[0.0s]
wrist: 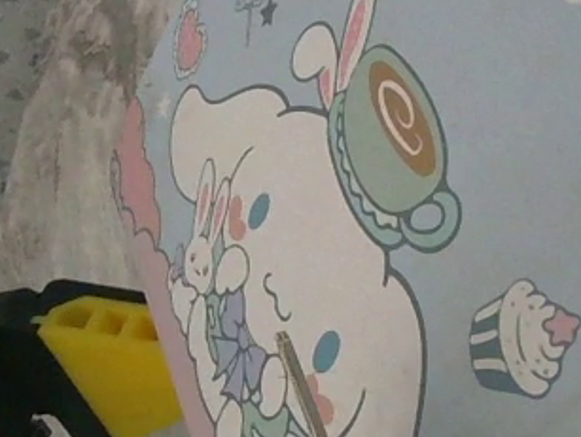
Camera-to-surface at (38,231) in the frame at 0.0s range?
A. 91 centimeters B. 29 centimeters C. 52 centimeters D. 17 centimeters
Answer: C
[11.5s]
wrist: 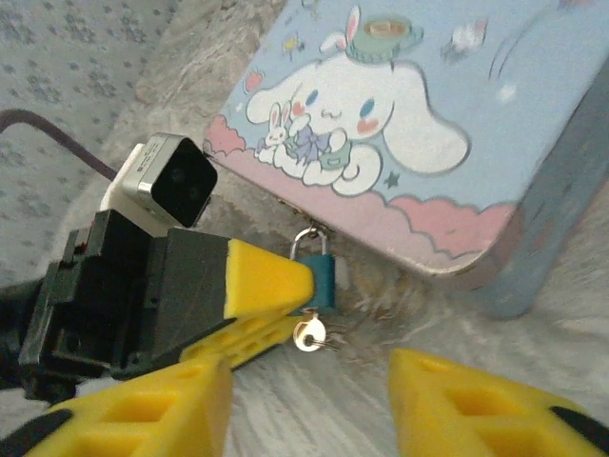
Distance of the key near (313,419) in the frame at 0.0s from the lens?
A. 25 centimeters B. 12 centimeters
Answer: B
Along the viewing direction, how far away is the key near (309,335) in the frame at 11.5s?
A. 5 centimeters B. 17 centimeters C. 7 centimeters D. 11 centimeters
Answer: B
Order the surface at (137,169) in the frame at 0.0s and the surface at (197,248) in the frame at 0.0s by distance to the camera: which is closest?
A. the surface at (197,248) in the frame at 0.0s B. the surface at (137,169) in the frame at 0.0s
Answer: A
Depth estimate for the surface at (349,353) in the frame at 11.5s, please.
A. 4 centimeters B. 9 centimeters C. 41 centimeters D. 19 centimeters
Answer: D
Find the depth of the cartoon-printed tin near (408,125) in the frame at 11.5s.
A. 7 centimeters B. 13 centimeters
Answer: B
